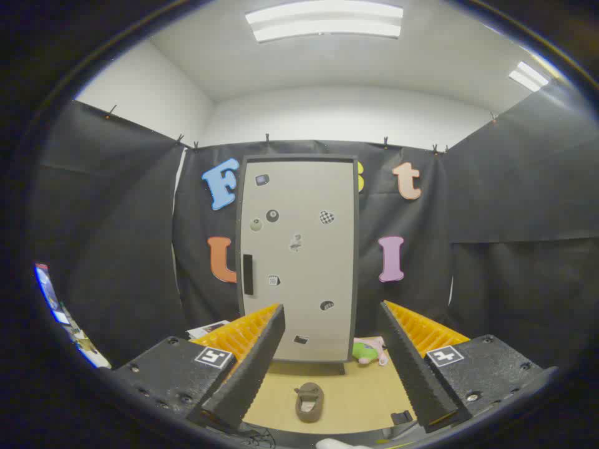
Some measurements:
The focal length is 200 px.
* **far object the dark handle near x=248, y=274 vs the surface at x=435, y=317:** surface at x=435, y=317
